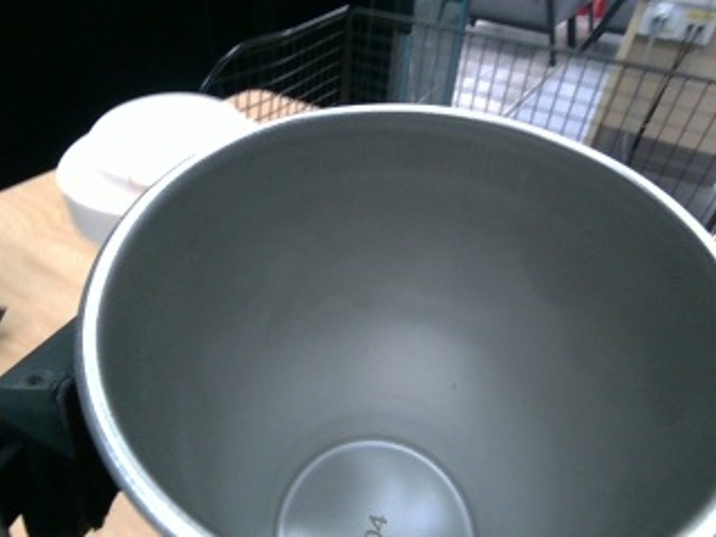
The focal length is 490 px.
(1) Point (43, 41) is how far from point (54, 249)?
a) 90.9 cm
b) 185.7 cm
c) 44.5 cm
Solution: a
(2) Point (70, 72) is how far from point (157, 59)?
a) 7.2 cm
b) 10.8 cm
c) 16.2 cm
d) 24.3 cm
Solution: d
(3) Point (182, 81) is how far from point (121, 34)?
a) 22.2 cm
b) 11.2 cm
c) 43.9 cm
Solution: a
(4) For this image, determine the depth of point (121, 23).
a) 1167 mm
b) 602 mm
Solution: a
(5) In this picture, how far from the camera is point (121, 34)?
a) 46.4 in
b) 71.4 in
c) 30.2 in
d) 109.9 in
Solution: a
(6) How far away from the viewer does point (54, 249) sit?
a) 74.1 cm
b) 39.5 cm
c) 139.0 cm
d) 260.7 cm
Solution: b
